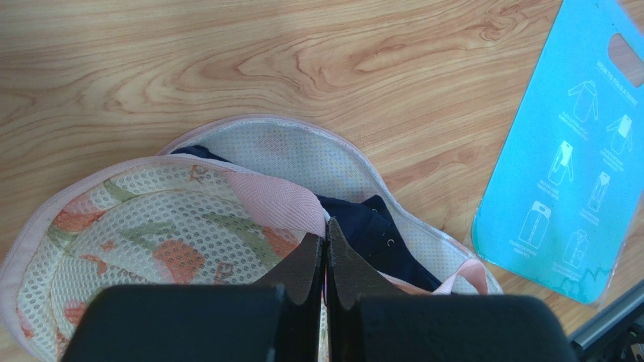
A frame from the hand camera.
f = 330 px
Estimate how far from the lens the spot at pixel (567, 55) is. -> Approx. 12.7 inches.
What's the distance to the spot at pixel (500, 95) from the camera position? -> Approx. 11.6 inches.
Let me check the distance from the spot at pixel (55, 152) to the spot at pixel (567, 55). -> Approx. 16.9 inches.
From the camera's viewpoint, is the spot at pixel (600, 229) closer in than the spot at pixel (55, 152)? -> No.
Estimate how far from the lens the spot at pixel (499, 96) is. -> Approx. 11.6 inches.
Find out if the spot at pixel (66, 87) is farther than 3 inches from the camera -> Yes.
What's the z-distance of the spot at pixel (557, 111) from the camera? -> Approx. 12.9 inches.
